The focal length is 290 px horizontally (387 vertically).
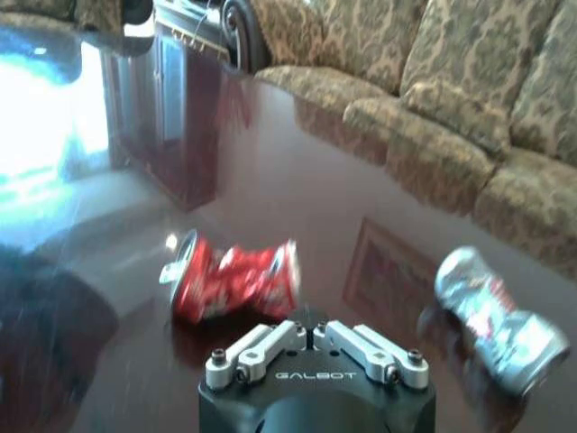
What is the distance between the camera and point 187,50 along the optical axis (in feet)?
3.615

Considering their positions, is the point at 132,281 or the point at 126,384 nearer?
the point at 126,384

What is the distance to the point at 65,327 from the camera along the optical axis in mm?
247

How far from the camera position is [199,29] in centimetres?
183.4

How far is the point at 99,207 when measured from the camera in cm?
36.6

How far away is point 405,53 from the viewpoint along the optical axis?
63.47 inches

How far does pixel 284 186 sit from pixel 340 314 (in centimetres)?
23.4

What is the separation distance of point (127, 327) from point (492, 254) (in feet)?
1.786

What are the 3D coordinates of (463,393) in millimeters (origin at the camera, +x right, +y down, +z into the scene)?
(166, 126, 280)

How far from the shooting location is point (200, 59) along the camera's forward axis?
1057mm

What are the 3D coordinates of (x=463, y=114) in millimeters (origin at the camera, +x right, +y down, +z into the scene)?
(679, -313, 1153)

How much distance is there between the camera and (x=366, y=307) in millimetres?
340

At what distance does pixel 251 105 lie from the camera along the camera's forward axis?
801 mm

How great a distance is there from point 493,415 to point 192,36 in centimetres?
209.3

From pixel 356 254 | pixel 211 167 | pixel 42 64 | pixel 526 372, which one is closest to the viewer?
pixel 526 372

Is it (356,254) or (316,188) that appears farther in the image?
(316,188)

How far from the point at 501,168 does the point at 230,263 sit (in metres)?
1.159

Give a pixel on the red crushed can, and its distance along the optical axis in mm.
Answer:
[236,279], 267 mm
